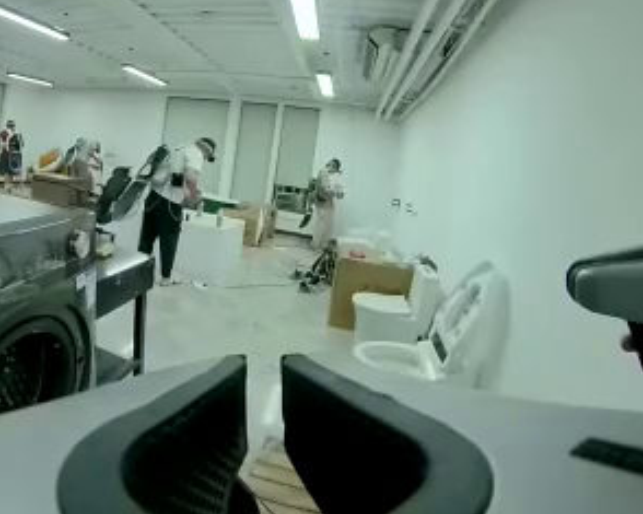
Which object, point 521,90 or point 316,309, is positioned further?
point 316,309

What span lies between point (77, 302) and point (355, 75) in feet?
13.757

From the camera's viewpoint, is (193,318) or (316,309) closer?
(193,318)

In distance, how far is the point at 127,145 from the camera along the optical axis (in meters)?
4.065

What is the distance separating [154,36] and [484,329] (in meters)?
4.372

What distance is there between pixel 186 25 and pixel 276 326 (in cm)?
346.8

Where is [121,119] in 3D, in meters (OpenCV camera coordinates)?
(-2.920, -1.977, 3.976)

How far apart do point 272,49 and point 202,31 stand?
921 millimetres

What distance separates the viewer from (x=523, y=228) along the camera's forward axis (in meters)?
1.512

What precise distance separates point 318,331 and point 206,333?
0.901 metres

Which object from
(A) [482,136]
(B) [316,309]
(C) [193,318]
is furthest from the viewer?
(B) [316,309]

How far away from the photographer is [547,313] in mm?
1244

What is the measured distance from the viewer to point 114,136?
402.0cm

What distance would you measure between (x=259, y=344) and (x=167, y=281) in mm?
1315

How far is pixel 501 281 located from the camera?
157.4 centimetres

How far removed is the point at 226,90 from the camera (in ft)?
13.634

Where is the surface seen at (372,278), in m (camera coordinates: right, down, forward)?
(0.419, 0.181, 2.738)

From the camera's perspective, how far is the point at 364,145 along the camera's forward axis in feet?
14.386

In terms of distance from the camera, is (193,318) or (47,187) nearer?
(193,318)

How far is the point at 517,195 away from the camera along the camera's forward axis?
1597 mm

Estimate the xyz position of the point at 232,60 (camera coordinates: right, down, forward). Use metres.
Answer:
(-1.150, -2.666, 3.838)

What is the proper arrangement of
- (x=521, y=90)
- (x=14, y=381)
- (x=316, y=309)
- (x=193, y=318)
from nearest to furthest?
(x=14, y=381), (x=521, y=90), (x=193, y=318), (x=316, y=309)

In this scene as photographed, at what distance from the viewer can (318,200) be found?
4563 mm
